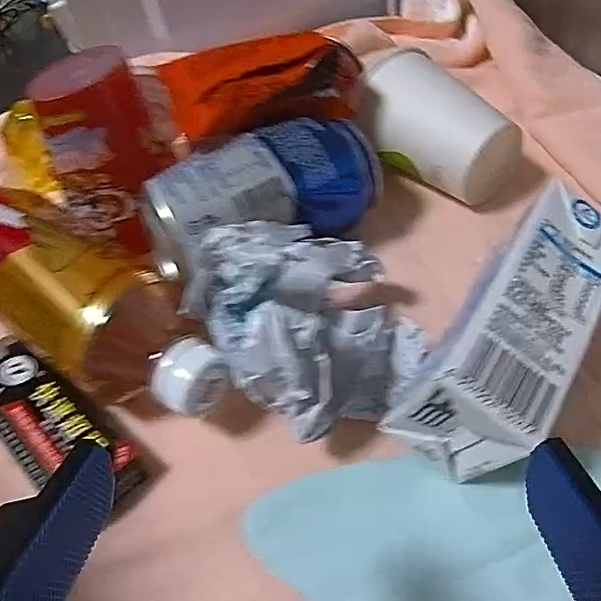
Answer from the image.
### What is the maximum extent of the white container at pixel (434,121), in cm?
Around 9.8 centimetres, longest side.

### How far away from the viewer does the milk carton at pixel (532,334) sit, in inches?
I'd say 7.0 inches.

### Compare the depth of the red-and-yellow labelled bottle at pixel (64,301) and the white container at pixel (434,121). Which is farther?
Probably the white container.

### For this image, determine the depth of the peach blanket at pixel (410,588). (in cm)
I'd say 19.0 centimetres.

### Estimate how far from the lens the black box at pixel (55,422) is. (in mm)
235 millimetres from the camera.

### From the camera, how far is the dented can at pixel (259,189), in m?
Around 0.253 metres.

